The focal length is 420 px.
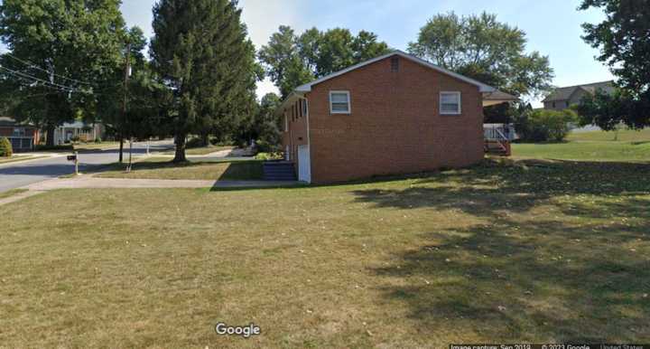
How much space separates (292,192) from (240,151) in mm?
32747

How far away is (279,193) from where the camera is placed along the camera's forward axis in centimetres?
1630

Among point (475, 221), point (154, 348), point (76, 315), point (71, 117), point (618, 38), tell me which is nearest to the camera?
point (154, 348)

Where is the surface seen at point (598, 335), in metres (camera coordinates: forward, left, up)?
(3.79, -2.45, -1.44)

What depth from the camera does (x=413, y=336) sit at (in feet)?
12.6

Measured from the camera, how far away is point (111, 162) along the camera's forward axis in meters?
33.9

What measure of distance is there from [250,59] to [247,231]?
33762 millimetres

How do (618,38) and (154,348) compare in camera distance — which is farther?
(618,38)

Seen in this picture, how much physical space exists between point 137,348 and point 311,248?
3757 millimetres

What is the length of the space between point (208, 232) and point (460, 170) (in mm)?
15224

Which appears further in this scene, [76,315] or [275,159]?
[275,159]

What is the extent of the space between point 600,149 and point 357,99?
21196 millimetres

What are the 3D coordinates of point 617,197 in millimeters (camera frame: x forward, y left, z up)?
(12102, -8339, -657)

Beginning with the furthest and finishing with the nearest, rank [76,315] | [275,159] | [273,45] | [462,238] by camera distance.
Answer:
1. [273,45]
2. [275,159]
3. [462,238]
4. [76,315]

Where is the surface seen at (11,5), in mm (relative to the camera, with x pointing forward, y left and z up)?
(43031, 31853, 17095)

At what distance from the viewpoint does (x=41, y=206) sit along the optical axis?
12906 mm

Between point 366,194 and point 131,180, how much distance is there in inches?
535

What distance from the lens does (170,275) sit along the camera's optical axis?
5848 mm

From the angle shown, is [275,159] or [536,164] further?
[275,159]

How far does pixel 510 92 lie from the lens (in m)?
57.2

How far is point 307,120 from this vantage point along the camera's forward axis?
2108 cm

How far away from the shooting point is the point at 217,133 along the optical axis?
32156 mm

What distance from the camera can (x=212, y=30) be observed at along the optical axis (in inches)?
1225
